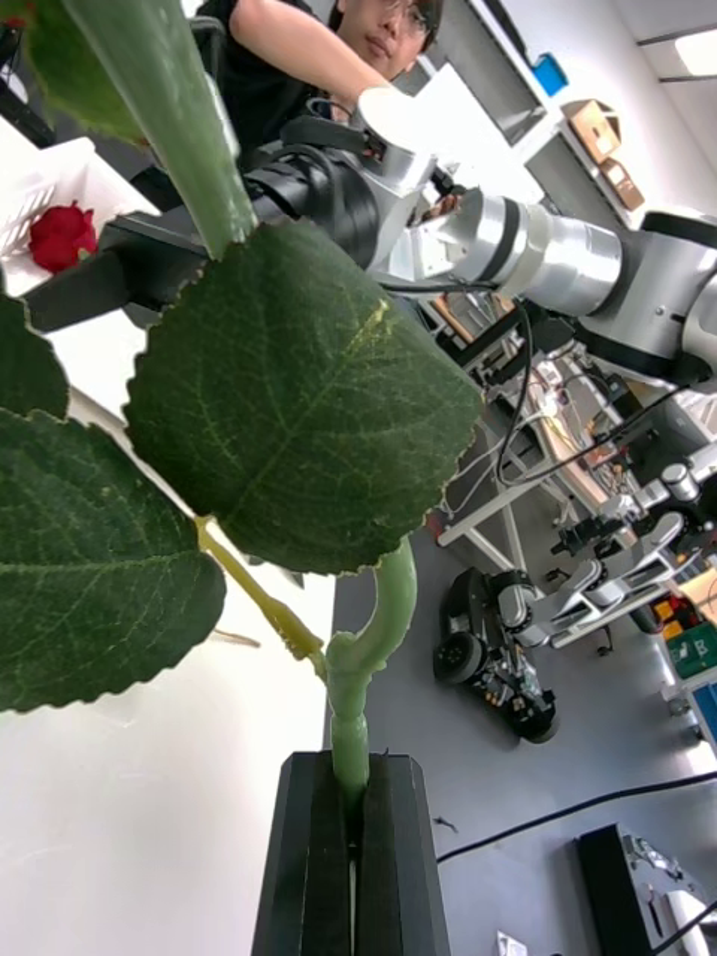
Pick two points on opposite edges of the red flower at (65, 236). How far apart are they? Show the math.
Physical span ≈ 7.2 cm
Edge pixels: (28, 246), (94, 230)
Apparent span = √((94 − 28)² + (246 − 230)²) = 68 px
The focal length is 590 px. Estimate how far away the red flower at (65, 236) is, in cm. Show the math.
Distance from the camera = focal length × physical span ÷ apparent span = 590 × 7.2 ÷ 68 = 62.5 cm
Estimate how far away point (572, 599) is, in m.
2.28
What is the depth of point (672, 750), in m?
3.69
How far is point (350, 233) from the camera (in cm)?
35.5
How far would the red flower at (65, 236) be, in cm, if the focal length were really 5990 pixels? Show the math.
Distance from the camera = focal length × physical span ÷ apparent span = 5990 × 7.2 ÷ 68 = 634.2 cm
